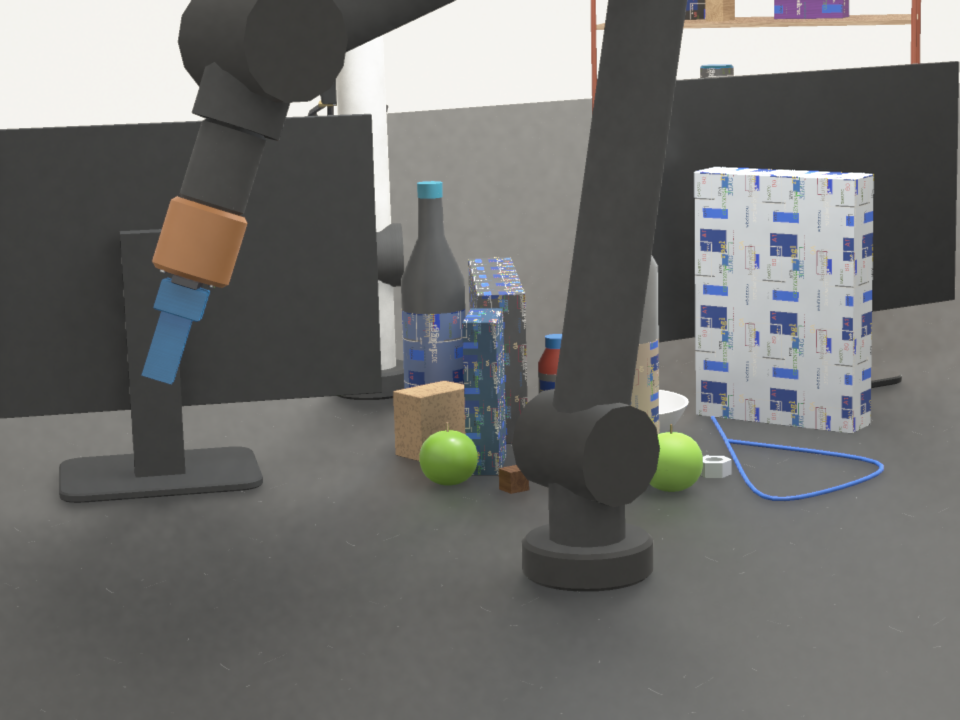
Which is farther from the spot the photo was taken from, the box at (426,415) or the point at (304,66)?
box at (426,415)

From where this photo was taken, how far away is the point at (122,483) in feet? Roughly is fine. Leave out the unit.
7

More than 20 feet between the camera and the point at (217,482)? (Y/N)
N.

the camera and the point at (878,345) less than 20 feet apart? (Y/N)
Y.

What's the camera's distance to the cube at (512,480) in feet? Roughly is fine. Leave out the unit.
7

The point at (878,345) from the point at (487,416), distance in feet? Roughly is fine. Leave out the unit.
3

